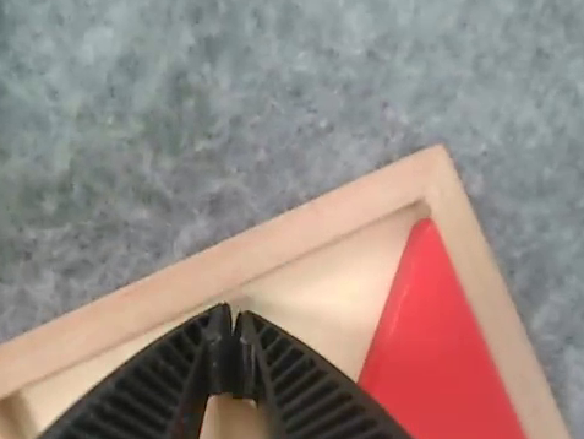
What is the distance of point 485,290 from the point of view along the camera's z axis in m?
0.14

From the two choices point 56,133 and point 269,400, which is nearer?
point 269,400

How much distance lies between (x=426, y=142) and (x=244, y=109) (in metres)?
0.04

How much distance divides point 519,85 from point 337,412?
9.6 cm

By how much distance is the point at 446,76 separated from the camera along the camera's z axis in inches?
5.52

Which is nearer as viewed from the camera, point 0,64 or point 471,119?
point 0,64

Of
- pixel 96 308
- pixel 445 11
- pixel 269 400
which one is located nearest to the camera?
pixel 269 400

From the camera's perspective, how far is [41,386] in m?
0.12

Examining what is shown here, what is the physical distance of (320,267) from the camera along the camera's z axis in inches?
5.21

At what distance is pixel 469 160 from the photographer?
14.1 cm

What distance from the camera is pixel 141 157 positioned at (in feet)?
0.41

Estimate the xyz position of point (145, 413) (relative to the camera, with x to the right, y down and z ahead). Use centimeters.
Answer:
(-2.4, 3.2, 9.1)

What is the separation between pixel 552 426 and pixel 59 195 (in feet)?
0.41

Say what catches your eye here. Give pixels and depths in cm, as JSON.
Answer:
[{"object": "red triangle", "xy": [446, 397], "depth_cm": 13.1}]

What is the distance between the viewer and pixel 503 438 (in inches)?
5.22

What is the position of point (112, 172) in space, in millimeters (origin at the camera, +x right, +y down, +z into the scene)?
(-41, -11, 124)

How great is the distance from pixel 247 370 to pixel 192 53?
72 millimetres

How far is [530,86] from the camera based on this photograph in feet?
0.47
